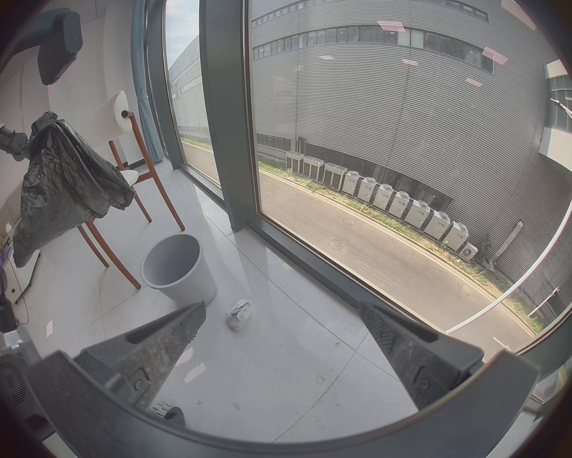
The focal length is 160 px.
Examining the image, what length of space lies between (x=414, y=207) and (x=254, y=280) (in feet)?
2.109

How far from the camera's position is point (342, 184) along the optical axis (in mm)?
510

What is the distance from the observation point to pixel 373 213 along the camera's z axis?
483 millimetres

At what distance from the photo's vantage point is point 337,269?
25.34 inches

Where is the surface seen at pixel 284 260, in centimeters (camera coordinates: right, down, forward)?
(-0.9, 14.8, 74.1)

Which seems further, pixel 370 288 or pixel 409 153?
pixel 370 288

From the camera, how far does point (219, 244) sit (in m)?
0.808

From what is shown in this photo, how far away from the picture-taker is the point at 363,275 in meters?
0.599

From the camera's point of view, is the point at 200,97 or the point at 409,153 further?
the point at 200,97

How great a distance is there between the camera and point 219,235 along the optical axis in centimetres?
86.0

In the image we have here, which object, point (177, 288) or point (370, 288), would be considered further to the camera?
point (370, 288)

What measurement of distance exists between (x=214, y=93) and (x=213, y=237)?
2.254 ft

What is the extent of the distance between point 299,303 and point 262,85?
857 mm

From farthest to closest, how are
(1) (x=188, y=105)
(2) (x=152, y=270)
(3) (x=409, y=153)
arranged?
(1) (x=188, y=105) → (2) (x=152, y=270) → (3) (x=409, y=153)

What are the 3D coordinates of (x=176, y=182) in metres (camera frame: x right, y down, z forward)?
(-1.112, -0.471, 1.388)

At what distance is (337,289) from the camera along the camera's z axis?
593 millimetres

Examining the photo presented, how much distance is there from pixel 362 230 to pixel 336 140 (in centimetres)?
31.1

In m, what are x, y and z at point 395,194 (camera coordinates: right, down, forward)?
(0.319, -0.099, 0.409)

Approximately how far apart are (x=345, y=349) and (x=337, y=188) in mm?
558

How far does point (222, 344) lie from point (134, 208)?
4.481 ft

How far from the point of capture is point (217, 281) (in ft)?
2.137

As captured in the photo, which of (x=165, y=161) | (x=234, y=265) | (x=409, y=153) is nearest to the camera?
(x=409, y=153)

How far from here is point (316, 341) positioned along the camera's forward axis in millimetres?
485
